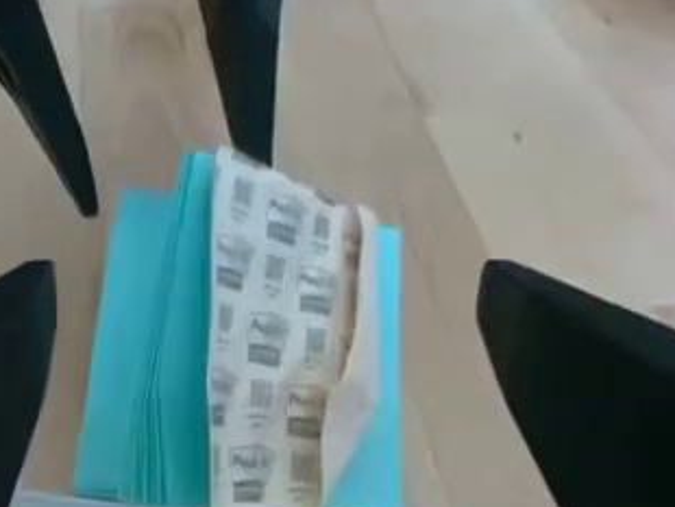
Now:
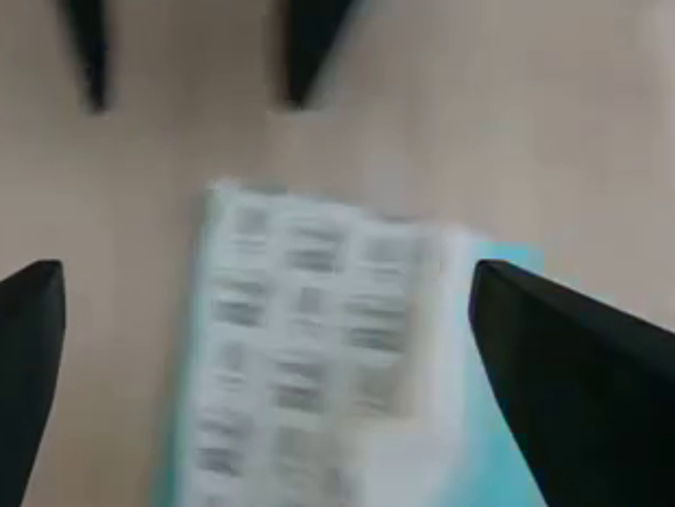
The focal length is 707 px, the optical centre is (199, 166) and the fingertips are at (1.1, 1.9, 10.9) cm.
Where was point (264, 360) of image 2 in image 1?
[246, 322]
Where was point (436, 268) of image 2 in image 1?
[357, 243]
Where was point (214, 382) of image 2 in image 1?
[215, 341]
